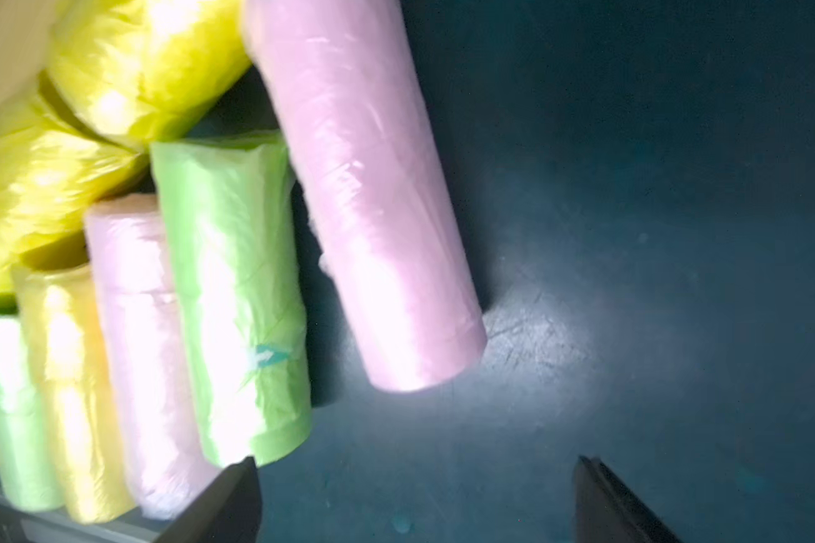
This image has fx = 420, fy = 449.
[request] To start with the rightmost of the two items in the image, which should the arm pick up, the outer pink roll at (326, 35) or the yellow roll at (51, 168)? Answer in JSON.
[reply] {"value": "the outer pink roll"}
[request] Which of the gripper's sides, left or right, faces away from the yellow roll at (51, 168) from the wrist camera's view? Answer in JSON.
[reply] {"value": "right"}
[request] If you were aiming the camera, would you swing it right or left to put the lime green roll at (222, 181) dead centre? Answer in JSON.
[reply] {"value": "left"}
